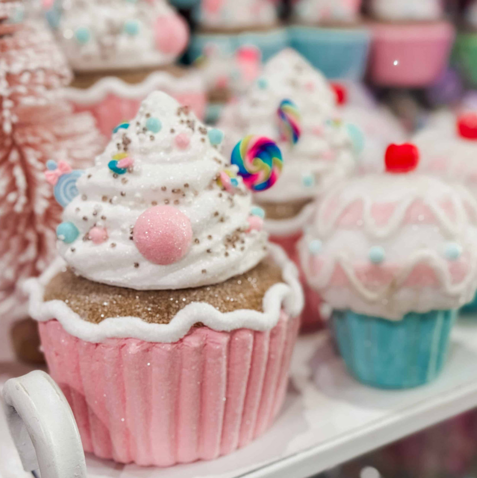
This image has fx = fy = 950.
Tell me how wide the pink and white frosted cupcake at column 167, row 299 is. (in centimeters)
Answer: 11.1
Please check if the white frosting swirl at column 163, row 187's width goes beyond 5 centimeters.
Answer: yep
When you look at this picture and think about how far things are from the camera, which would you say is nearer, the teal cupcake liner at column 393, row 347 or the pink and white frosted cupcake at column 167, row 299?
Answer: pink and white frosted cupcake
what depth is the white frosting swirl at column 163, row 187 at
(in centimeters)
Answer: 38.7
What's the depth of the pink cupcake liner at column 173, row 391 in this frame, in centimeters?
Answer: 38.8
